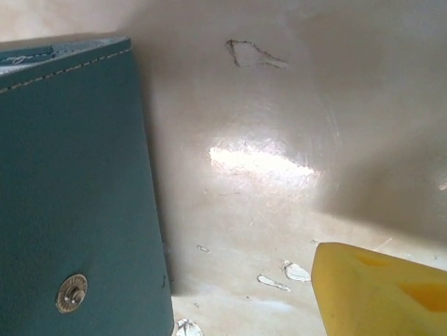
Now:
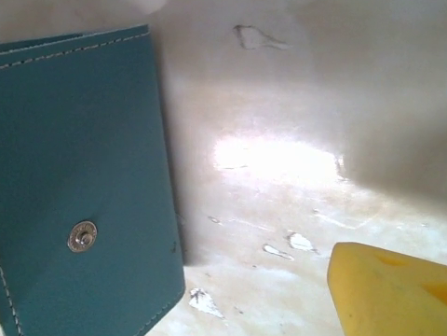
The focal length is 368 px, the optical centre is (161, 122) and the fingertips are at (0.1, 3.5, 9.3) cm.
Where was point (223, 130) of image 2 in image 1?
[214, 154]
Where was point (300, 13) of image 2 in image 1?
[301, 28]
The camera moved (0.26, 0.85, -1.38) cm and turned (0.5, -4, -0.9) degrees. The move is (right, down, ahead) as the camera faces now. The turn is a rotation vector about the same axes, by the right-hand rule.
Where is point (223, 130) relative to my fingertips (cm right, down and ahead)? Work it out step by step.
Match in image 1: (214, 154)
Lens distortion: small
Corrected for the turn = (214, 154) rotated by (-0.5, 4, 0.9) degrees = (240, 159)
Shift in y = 159 - 130 = 29 px
Pixels from centre = 159 - 122 = 37 px
Depth = (focal length · move down - pixels from centre · move ahead) / shift = (368 · 0.85 - 37 · (-1.38)) / 29 = (312.8 - (-51.06)) / 29 = 363.86 / 29 = 12.5 cm
Right of the camera = (x - centre x) · depth / focal length = (223 - 161) · 12.5 / 368 = 2.1 cm
Down from the camera = (y - centre y) · depth / focal length = (130 - 122) · 12.5 / 368 = 0.3 cm
Offset = (right, down, depth) - fingertips = (2.1, 0.3, 12.5) - (0.1, 3.5, 9.3) = (2.0, -3.2, 3.2) cm
Between the fingers? no
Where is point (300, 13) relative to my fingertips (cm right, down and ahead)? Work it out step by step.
Match in image 1: (301, 28)
Lens distortion: small
Corrected for the turn = (301, 28) rotated by (-0.5, 4, 0.9) degrees = (332, 31)
Shift in x = 332 - 300 = 32 px
Pixels from centre = 332 - 161 = 171 px
Depth = (focal length · move right - pixels from centre · move ahead) / shift = (368 · 0.26 - 171 · (-1.38)) / 32 = (95.68 - (-235.98)) / 32 = 331.66 / 32 = 10.4 cm
Right of the camera = (x - centre x) · depth / focal length = (300 - 161) · 10.4 / 368 = 3.9 cm
Down from the camera = (y - centre y) · depth / focal length = (13 - 122) · 10.4 / 368 = -3.1 cm
Offset = (right, down, depth) - fingertips = (3.9, -3.1, 10.4) - (0.1, 3.5, 9.3) = (3.8, -6.6, 1.1) cm
Between the fingers? no
